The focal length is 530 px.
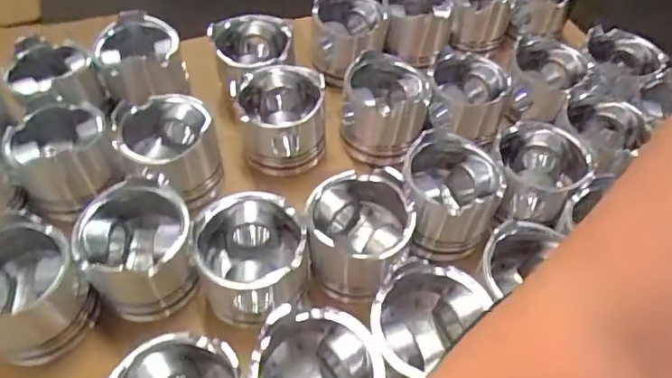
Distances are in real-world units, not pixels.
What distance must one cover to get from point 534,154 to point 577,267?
1.237 feet

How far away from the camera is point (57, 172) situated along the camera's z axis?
0.495 metres

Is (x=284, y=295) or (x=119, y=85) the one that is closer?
(x=284, y=295)

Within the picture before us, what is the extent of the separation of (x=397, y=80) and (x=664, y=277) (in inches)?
16.90

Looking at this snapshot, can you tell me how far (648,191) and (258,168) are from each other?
42.3cm

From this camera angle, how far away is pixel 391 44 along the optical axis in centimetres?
67.1

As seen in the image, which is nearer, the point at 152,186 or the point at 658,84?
the point at 152,186

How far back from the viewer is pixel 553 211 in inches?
19.73

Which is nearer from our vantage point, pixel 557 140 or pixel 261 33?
pixel 557 140

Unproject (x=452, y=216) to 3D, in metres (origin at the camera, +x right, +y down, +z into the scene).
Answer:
(0.101, 0.024, 0.458)

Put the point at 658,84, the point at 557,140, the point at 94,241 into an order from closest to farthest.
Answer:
the point at 94,241 → the point at 557,140 → the point at 658,84

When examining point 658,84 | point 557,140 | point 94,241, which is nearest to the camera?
point 94,241

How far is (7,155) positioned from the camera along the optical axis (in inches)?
19.23

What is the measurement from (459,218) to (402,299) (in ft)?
0.285

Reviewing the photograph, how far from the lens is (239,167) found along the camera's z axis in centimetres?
58.4

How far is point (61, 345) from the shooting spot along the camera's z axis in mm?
448

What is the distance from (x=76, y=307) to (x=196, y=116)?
21.2 centimetres

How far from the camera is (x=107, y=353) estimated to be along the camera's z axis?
0.472m

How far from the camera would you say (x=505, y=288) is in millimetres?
415

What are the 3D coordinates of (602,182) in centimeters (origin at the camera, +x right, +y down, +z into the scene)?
(23.9, -0.6, 47.2)

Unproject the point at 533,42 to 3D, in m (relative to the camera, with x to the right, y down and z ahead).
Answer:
(0.236, -0.175, 0.632)

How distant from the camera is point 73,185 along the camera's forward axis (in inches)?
20.17

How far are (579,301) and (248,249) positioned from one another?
32.2 centimetres
